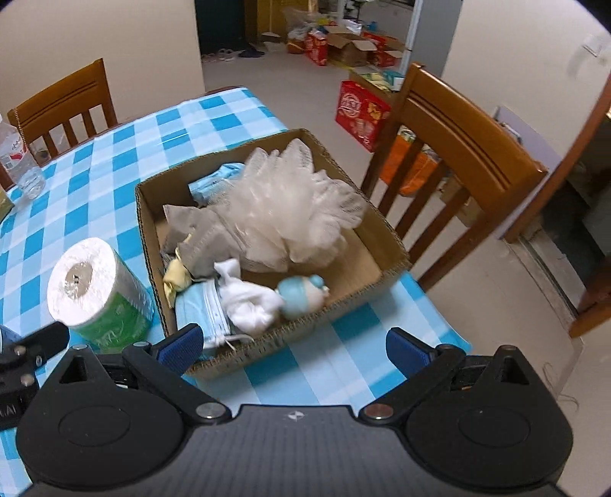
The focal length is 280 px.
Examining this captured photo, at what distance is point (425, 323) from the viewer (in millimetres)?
321

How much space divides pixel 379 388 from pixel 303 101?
2218 millimetres

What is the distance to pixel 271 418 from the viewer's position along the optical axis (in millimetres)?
53

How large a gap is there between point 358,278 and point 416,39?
6.871 ft

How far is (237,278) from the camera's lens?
28.5 cm

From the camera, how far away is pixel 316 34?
7.459 ft

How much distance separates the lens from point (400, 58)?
258.3cm

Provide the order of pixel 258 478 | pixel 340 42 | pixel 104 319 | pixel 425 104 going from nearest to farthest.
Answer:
pixel 258 478, pixel 104 319, pixel 425 104, pixel 340 42

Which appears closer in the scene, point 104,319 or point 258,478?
point 258,478

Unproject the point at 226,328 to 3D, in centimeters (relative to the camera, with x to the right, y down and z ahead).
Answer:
(-6.6, 6.2, 25.8)

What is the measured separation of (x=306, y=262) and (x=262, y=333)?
0.085m

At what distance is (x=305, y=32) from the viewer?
260.7cm

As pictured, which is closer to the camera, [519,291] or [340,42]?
[519,291]

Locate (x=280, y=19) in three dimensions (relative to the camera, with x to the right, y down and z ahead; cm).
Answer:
(-19.8, -301.7, 256.2)

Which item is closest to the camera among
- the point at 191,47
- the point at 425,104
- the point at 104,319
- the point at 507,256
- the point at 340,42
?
the point at 104,319

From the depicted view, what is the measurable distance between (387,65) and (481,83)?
2.108 meters

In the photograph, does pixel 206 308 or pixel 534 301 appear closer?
pixel 206 308

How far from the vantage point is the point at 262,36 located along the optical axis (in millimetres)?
2722

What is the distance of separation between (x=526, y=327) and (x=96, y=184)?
1.776 metres

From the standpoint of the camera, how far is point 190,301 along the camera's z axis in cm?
27.6

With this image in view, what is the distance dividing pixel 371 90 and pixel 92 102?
1.513 m

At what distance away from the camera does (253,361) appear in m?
0.281

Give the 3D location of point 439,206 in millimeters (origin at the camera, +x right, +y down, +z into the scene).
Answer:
(830, -328, 1472)
